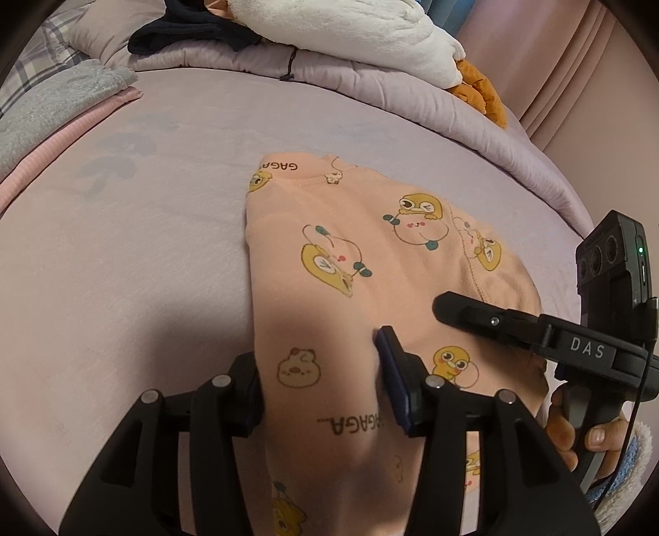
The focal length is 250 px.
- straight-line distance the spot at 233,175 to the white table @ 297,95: no white table in this image
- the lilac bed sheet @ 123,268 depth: 10.7 cm
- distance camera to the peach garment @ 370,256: 13.5 cm
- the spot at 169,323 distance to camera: 10.3 cm
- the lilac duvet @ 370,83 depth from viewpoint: 32.5 cm
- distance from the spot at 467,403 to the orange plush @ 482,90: 73.2 cm
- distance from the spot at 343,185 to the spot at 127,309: 14.5 cm
